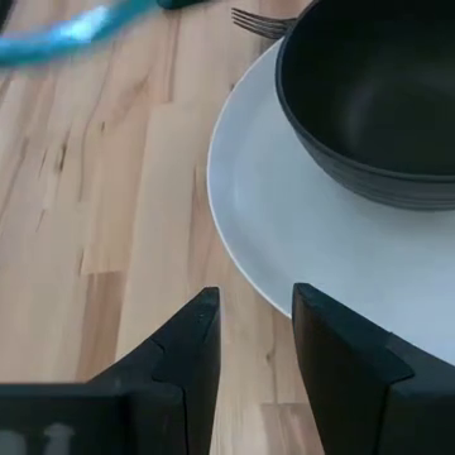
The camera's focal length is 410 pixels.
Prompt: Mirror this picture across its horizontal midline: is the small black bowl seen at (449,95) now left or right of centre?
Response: right

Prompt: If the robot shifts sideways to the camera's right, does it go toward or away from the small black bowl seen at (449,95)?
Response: toward

